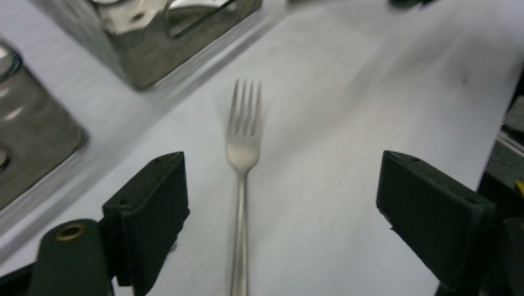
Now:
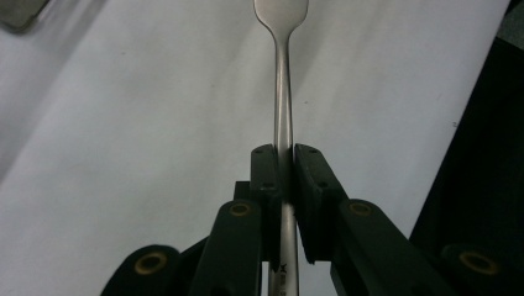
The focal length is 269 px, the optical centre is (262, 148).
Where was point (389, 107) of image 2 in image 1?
hidden
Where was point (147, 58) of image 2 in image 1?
[224, 126]
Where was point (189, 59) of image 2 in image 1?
[255, 134]
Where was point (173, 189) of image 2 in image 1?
[220, 232]
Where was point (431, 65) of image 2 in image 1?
hidden
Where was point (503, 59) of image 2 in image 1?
[492, 190]
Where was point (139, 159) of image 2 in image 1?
[198, 200]
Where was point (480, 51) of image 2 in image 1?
[474, 174]
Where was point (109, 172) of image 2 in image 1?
hidden
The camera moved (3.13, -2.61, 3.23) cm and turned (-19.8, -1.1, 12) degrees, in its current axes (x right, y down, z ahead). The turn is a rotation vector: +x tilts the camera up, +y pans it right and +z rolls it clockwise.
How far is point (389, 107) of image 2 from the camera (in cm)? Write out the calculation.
Match in image 1: hidden, so can't triangulate
Depth by eye ~ 16.2 cm
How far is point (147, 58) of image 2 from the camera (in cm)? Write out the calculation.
Match in image 1: (224, 126)
Lens distortion: small
Without the rotation = (224, 126) rotated by (19.8, 1.1, -12) degrees = (212, 36)
Parallax in x = 212 - 147 = 65 px
Pixels from centre = 212 - 262 = -50 px
Depth = (focal length * move right - pixels from centre * move ahead) / parallax = (269 * 3.13 - (-50) * 3.23) / 65 = (841.97 - (-161.5)) / 65 = 1003.47 / 65 = 15.4 cm
